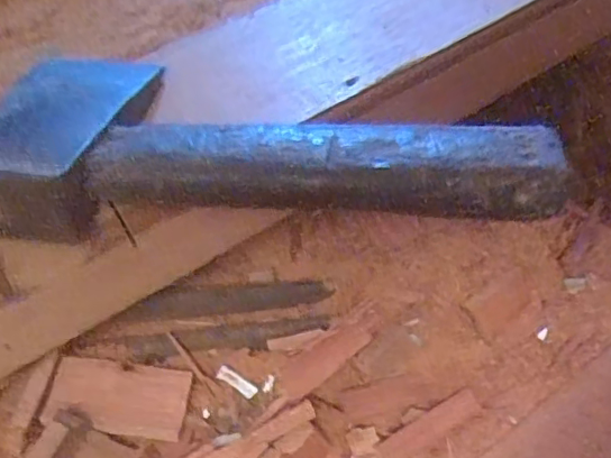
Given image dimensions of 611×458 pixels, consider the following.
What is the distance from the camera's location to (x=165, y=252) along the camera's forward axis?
0.272m

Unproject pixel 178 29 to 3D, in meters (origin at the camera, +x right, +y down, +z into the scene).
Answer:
(-0.081, -0.126, 0.397)

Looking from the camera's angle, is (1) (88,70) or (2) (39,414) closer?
(2) (39,414)

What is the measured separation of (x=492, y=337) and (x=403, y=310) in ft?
0.183

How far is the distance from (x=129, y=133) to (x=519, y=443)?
236 millimetres

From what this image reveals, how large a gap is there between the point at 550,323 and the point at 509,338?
2.7 centimetres

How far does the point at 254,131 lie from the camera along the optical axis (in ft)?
0.778

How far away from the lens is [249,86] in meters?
0.306

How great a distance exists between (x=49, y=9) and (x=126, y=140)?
229mm

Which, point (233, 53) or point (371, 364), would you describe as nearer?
point (371, 364)

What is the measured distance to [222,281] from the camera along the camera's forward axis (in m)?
0.332

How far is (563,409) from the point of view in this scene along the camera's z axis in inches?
12.79

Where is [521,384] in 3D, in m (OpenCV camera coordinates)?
(0.111, 0.080, 0.331)

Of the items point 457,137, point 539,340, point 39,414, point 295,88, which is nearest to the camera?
point 457,137

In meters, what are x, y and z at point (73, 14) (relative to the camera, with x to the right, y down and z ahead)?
(-0.154, -0.143, 0.413)

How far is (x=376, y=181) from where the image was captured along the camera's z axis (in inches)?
8.63

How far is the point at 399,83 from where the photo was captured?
0.303 meters

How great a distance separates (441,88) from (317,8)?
0.081 m

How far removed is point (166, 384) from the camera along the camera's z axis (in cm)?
28.8

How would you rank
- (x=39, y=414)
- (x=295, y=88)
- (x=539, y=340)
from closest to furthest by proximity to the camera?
(x=39, y=414) → (x=295, y=88) → (x=539, y=340)

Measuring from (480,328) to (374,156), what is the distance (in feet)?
0.490

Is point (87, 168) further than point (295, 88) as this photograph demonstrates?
No

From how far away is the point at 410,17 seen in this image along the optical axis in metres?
0.332
